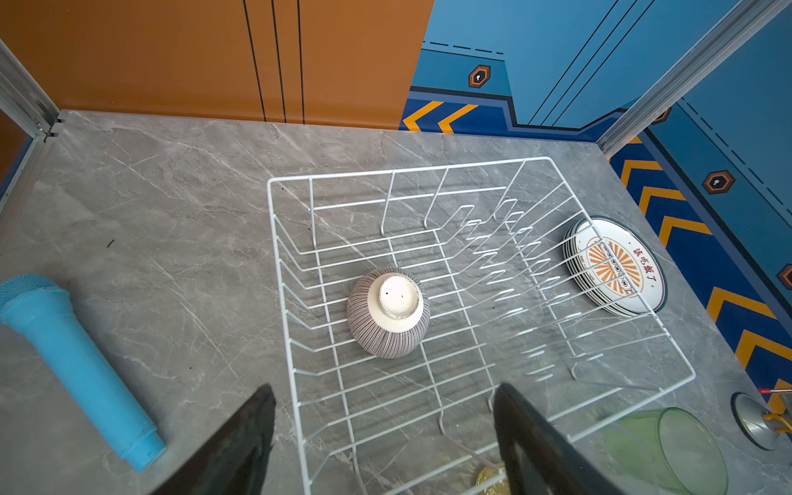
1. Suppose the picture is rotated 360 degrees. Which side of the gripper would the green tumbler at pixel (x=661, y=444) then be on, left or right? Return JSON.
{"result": "right"}
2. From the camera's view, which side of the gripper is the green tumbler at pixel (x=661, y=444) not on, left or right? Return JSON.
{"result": "left"}
